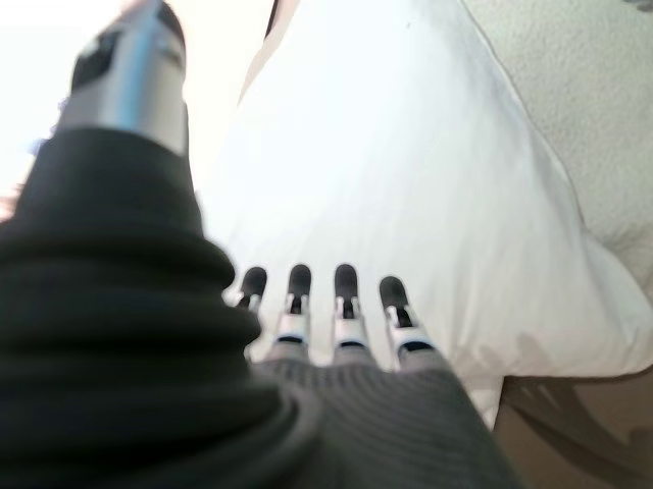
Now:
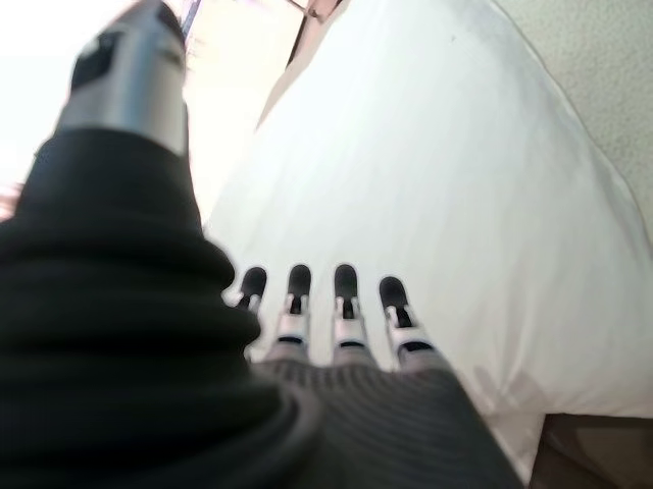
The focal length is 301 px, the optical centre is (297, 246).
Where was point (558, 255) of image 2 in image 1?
[501, 235]
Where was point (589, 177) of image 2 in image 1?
[528, 161]
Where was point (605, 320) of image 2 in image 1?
[541, 292]
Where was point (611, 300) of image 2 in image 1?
[547, 274]
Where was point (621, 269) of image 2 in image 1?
[556, 246]
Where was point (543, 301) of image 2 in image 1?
[488, 277]
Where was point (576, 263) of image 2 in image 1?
[516, 242]
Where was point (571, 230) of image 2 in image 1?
[512, 212]
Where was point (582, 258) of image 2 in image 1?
[521, 237]
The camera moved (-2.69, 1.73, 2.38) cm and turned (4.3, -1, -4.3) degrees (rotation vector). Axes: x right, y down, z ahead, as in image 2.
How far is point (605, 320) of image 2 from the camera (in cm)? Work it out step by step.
Match in image 1: (541, 292)
Lens distortion: too large to triangulate
Estimated depth ≈ 22.8 cm
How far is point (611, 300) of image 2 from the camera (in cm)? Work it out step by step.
Match in image 1: (547, 274)
Lens distortion: too large to triangulate
Estimated depth ≈ 22.8 cm
